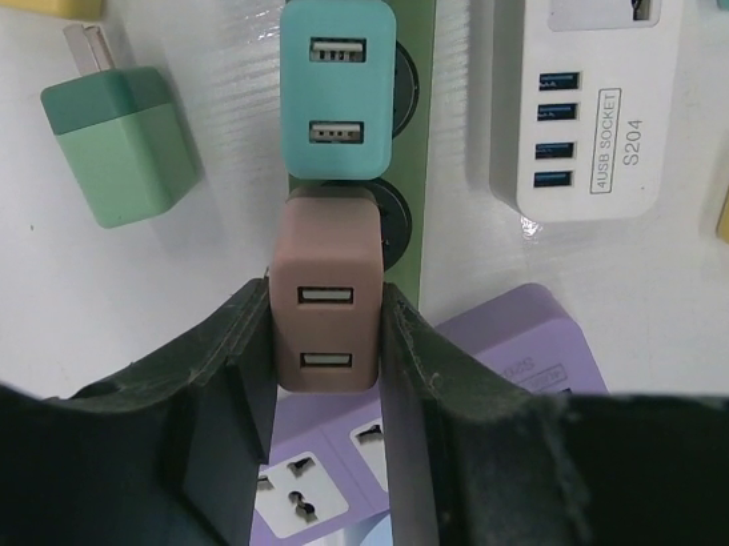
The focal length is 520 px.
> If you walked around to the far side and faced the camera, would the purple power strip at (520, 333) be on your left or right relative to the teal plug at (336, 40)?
left
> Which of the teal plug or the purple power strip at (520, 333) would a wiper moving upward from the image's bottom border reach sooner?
the purple power strip
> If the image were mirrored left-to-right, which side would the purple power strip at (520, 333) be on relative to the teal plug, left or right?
left
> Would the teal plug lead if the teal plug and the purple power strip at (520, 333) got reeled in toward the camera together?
yes
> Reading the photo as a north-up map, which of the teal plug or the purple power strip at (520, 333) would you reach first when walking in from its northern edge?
the teal plug
